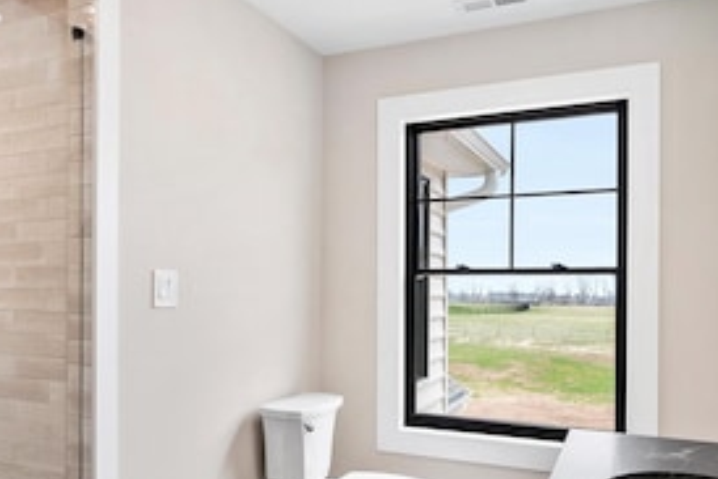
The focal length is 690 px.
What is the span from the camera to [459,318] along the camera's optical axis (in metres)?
3.33

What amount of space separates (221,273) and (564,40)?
67.8 inches

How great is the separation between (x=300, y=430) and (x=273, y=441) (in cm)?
12

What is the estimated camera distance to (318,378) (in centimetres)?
330

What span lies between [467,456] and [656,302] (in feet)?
3.29

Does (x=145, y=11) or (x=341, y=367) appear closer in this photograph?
(x=145, y=11)

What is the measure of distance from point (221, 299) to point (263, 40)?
1119 millimetres

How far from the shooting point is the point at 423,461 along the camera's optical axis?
10.3 feet

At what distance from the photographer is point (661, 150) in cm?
289

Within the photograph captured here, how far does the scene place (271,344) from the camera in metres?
2.89

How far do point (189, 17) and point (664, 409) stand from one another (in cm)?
232

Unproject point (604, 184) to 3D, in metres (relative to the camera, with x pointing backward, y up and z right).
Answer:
(-3.07, 0.22, 1.00)

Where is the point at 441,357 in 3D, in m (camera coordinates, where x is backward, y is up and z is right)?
(-3.38, -0.58, 0.38)

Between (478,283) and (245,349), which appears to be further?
(478,283)

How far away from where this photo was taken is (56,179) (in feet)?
6.73

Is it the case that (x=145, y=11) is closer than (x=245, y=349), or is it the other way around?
(x=145, y=11)

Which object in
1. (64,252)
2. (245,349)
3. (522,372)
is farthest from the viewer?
(522,372)

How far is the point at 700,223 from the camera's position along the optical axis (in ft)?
9.26

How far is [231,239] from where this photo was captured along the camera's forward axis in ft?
8.60

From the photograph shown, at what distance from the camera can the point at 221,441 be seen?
2.53 metres

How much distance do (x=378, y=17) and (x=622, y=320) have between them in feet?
5.29

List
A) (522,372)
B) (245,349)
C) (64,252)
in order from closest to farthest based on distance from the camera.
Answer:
(64,252), (245,349), (522,372)

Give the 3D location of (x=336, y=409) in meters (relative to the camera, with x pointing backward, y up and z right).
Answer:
(-3.00, -0.76, -0.11)
